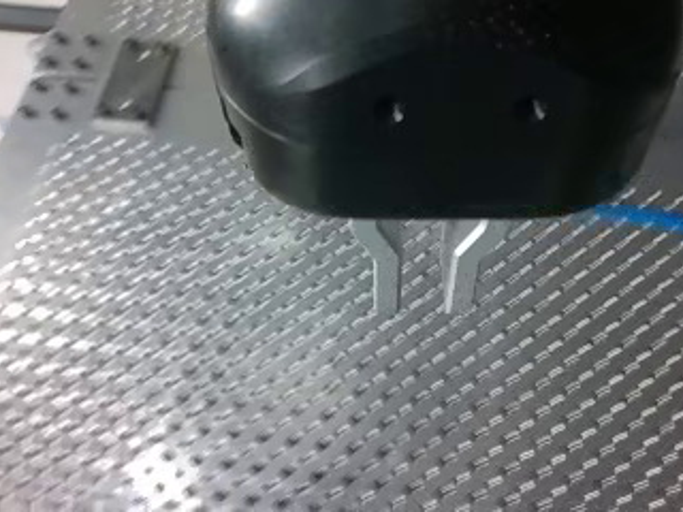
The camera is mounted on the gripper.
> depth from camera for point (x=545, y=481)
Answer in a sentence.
Point (x=545, y=481) appears at a camera distance of 16.0 inches.
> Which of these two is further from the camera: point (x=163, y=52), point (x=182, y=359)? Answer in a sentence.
Comparing point (x=182, y=359) and point (x=163, y=52), the more distant object is point (x=163, y=52).
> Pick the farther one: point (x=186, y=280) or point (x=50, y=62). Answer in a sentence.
When point (x=186, y=280) and point (x=50, y=62) are compared by camera distance, the farther is point (x=50, y=62).
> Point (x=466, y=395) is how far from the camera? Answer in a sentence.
Point (x=466, y=395) lies at roughly 17.1 inches from the camera.
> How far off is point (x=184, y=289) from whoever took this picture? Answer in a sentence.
In this image, the depth of point (x=184, y=289) is roughly 19.3 inches.
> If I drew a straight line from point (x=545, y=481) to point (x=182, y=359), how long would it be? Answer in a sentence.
Taking depth into account, point (x=545, y=481) and point (x=182, y=359) are 10.2 inches apart.
